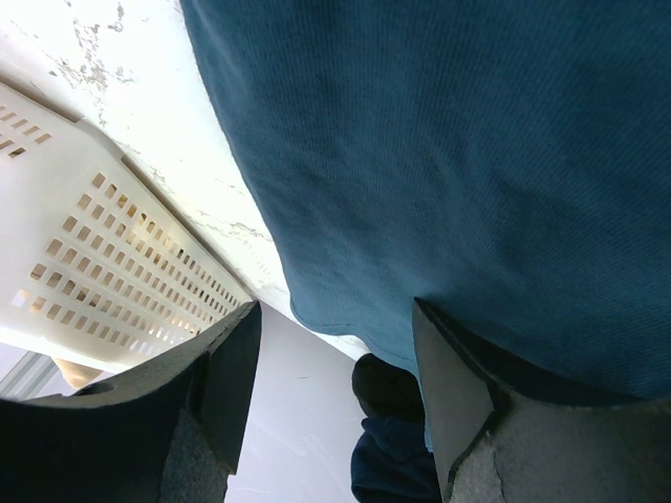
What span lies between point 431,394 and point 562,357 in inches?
1.39

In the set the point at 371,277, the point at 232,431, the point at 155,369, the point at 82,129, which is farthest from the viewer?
the point at 82,129

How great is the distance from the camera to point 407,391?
258mm

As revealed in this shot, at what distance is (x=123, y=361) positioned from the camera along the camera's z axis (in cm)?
26.1

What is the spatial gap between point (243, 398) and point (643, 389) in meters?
0.099

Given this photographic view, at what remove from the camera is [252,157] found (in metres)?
0.104

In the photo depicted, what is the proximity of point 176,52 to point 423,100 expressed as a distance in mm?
70

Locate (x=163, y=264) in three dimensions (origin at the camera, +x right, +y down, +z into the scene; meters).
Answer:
(-0.126, 0.008, 0.289)

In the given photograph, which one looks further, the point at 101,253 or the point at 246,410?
the point at 101,253

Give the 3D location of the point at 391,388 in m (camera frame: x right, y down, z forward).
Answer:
(0.032, 0.086, 0.260)

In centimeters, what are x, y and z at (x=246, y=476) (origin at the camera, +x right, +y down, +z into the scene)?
(-10.4, 24.5, 44.7)

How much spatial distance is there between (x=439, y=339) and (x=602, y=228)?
0.051 m

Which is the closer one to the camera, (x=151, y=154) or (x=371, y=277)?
(x=371, y=277)

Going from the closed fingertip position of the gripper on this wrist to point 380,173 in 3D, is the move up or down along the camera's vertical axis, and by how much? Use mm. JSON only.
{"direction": "up", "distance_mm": 36}

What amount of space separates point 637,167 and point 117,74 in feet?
0.490

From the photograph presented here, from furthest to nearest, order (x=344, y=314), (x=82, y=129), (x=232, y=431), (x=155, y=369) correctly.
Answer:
(x=82, y=129) → (x=344, y=314) → (x=232, y=431) → (x=155, y=369)

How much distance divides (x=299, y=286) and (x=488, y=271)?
0.094 meters

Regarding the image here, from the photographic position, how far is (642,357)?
86 mm

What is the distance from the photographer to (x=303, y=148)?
0.092 metres

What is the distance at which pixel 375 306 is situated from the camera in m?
0.158

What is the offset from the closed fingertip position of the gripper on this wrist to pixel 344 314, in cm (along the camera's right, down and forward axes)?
(0.3, 0.9, 3.5)

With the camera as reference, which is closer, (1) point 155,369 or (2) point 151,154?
(1) point 155,369

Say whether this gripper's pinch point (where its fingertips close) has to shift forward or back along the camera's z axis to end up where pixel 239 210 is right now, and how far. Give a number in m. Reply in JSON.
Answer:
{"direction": "forward", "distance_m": 0.045}

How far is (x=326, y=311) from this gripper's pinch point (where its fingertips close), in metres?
0.040

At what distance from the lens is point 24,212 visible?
0.190 m

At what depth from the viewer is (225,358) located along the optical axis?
0.322 feet

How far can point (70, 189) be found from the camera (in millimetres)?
208
